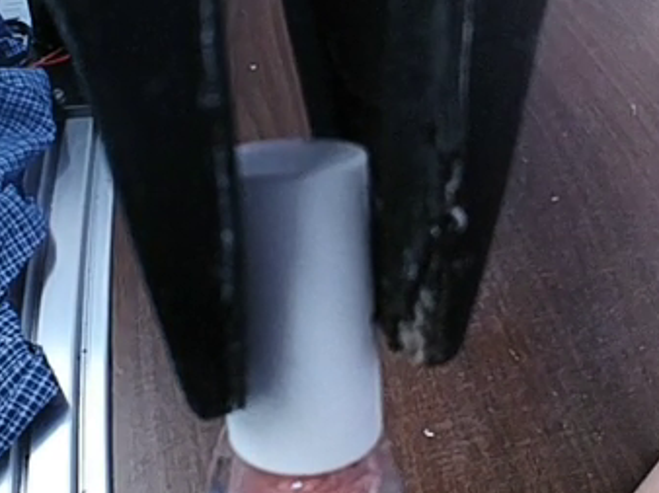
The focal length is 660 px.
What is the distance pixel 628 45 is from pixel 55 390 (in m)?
0.564

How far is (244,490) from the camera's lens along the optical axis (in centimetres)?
6.7

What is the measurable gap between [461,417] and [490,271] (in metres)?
0.099

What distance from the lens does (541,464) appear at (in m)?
0.315

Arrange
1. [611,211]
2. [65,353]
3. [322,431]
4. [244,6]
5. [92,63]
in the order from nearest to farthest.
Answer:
[92,63] → [322,431] → [65,353] → [611,211] → [244,6]

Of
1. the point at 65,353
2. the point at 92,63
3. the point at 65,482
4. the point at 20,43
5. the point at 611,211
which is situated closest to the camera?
the point at 92,63

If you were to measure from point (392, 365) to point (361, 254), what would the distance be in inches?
11.58

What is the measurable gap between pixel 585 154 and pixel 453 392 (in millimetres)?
228

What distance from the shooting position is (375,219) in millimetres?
60

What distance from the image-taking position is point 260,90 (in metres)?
0.482

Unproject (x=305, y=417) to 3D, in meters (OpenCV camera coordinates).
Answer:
(-0.002, 0.017, 0.064)

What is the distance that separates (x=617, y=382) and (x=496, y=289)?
0.298 feet

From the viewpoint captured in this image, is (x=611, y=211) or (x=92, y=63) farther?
(x=611, y=211)

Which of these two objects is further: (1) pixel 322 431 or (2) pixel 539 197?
(2) pixel 539 197

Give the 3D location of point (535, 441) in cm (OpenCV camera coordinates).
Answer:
(10.6, 10.2, 32.2)

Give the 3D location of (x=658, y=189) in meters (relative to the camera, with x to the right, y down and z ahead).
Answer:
(0.243, -0.037, 0.449)

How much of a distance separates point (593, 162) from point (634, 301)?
0.122m

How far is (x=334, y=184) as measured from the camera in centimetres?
5.7

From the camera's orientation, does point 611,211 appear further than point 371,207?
Yes

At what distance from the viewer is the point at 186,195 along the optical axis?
0.161 feet

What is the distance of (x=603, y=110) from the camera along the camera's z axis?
0.501 meters

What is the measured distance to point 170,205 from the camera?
0.049 metres

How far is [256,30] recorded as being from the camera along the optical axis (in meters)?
0.534
